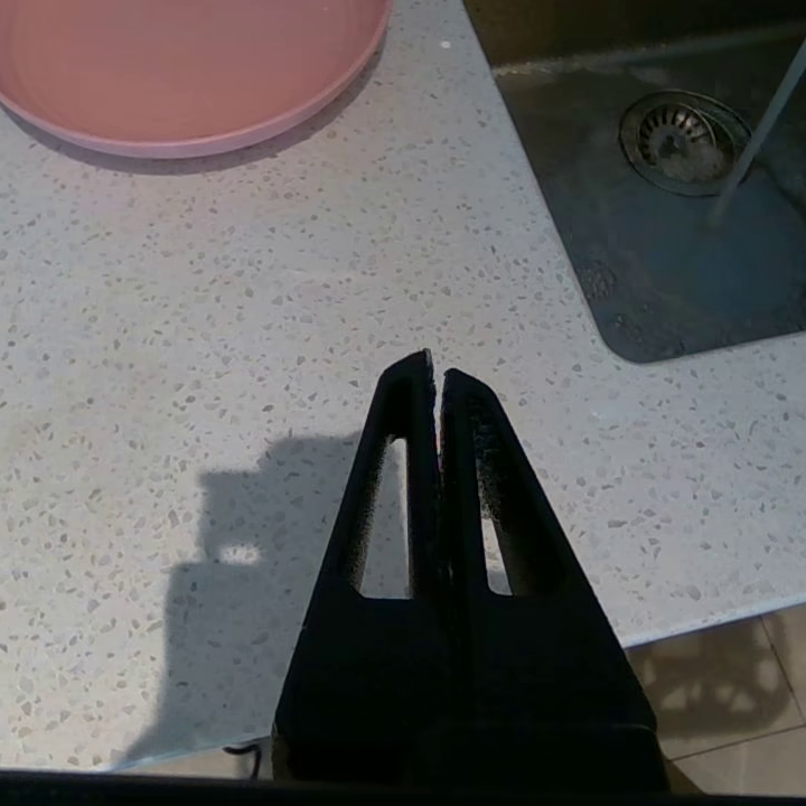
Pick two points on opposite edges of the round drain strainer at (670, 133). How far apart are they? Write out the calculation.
Physical size ≈ 10.5 cm
Opposite edges: (628, 109), (732, 169)
Apparent size = √((732 − 628)² + (169 − 109)²) = 120 px
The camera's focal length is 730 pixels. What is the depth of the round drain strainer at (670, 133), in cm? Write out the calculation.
Depth = focal length × physical size / apparent size = 730 × 10.5 / 120 = 63.9 cm
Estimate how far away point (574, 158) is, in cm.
62.4
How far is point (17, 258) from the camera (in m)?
0.303
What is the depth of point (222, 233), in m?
0.311
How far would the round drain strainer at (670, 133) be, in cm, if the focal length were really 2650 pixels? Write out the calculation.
Depth = focal length × physical size / apparent size = 2650 × 10.5 / 120 = 231.9 cm
